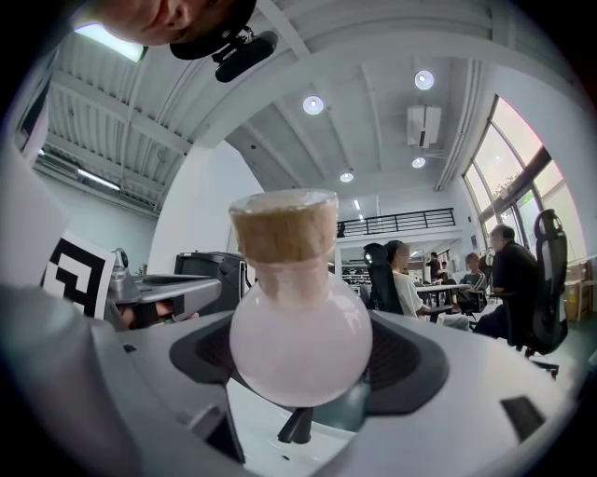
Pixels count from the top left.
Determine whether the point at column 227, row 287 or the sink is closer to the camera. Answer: I'd need a view that shows the sink, and this one doesn't.
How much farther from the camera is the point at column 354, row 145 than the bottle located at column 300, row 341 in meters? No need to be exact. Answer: Roughly 4.6 meters.
